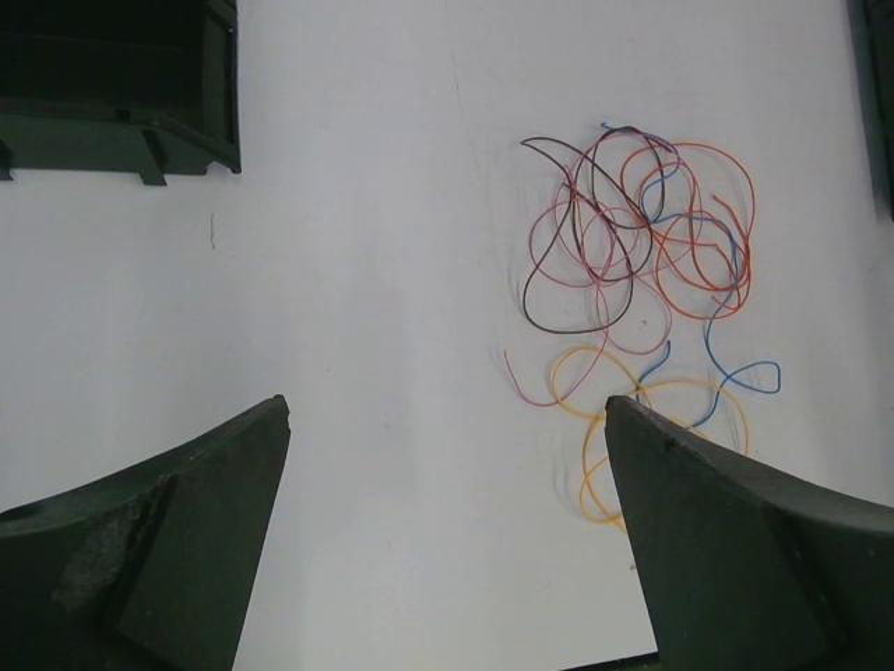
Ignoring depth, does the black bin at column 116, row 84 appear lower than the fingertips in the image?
No.
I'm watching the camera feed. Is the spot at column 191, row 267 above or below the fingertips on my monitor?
Above.
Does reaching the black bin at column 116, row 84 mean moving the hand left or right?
Left.
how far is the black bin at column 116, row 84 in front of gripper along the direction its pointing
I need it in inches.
About 11.5 in.
